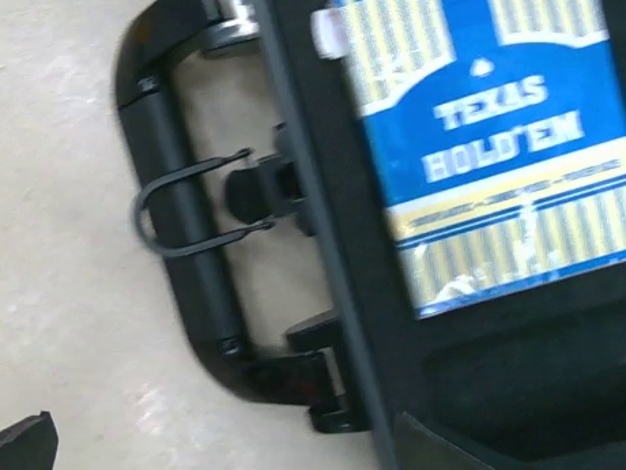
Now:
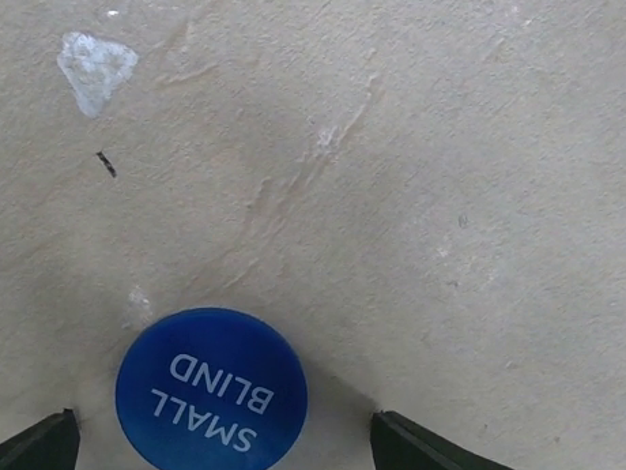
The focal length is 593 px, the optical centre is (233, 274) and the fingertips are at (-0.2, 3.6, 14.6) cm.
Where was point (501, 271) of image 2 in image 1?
[48, 321]
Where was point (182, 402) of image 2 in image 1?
out of view
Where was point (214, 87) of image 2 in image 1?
out of view
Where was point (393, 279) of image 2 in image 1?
out of view
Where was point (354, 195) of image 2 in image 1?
out of view
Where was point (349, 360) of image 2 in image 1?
out of view
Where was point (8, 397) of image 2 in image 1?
out of view
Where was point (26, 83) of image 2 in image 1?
out of view
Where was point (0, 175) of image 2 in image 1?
out of view
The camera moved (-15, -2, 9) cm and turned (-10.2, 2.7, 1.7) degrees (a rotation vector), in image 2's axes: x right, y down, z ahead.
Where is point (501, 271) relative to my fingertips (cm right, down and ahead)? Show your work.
In image 1: (48, 321)
Lens distortion: small
Without the rotation = (48, 321) rotated by (10.2, -2.7, -1.7) degrees = (17, 221)
Parallax in x = 17 - 501 = -484 px
Pixels from centre = 17 - 233 = -216 px
Depth = (focal length * move right - pixels from centre * move ahead) / parallax = (593 * (-15) - (-216) * 9) / (-484) = (-8895 - (-1944)) / (-484) = -6951 / (-484) = 14.4 cm
Right of the camera = (x - centre x) * depth / focal length = (501 - 233) * 14.4 / 593 = 6.5 cm
Down from the camera = (y - centre y) * depth / focal length = (271 - 274) * 14.4 / 593 = -0.1 cm
Offset = (right, down, depth) - fingertips = (6.5, -0.1, 14.4) - (-0.2, 3.6, 14.6) = (6.7, -3.7, -0.2) cm
Between the fingers? no
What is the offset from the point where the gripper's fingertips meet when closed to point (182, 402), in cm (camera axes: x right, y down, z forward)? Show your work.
In image 1: out of view, so can't triangulate
Depth ≈ 15.0 cm
Right of the camera = (x - centre x) * depth / focal length = (182 - 233) * 15.0 / 593 = -1.3 cm
Down from the camera = (y - centre y) * depth / focal length = (402 - 274) * 15.0 / 593 = 3.2 cm
Offset = (right, down, depth) - fingertips = (-1.3, 3.2, 15.0) - (-0.2, 3.6, 14.6) = (-1.1, -0.4, 0.4) cm
Between the fingers? maybe
